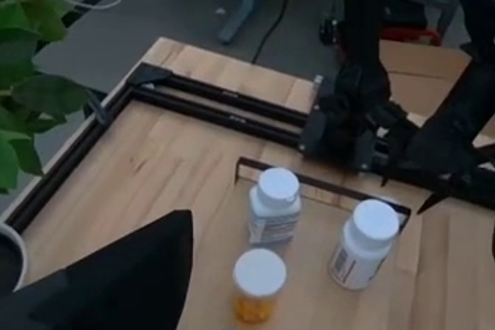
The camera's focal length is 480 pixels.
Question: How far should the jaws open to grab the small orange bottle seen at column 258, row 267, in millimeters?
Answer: 38 millimeters

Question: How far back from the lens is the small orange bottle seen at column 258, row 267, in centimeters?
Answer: 41.4 centimeters

